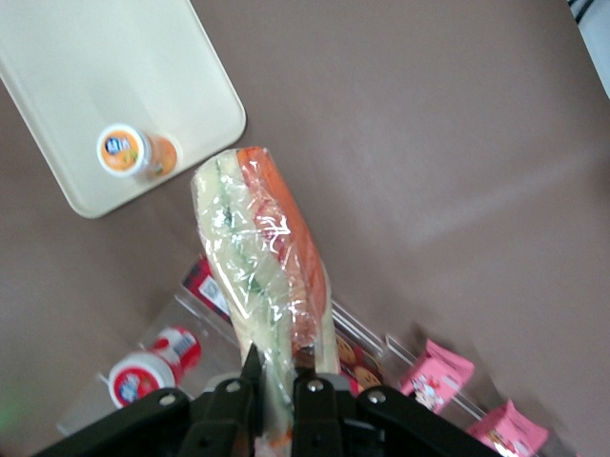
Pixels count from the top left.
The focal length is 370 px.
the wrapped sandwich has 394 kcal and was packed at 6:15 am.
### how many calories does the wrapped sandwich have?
The wrapped sandwich has 394 kcal.

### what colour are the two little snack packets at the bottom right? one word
pink

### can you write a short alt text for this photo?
A robot gripper holds a plastic-wrapped item above a clear rack of snacks, near a pale tray with a small orange-labelled container on it.

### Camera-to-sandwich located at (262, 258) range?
5.8 inches.

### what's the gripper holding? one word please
sandwich

